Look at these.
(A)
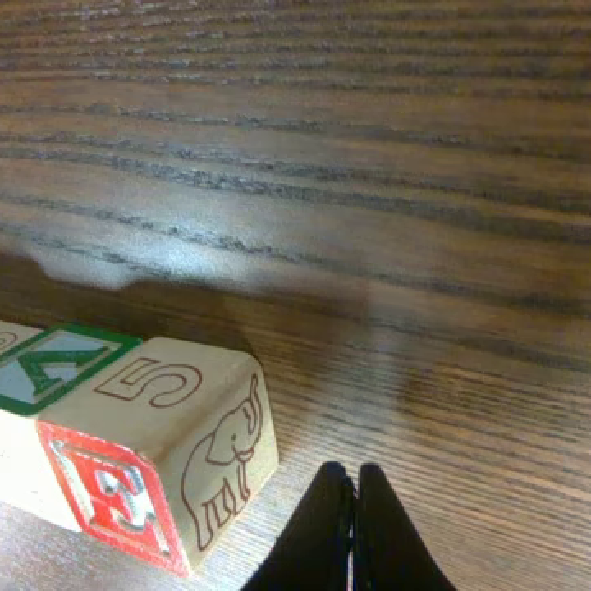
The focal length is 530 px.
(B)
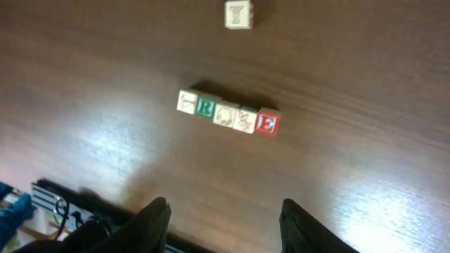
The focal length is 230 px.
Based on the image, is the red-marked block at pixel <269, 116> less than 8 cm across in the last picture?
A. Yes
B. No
A. Yes

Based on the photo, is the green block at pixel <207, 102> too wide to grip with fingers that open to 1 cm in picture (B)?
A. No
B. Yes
B. Yes

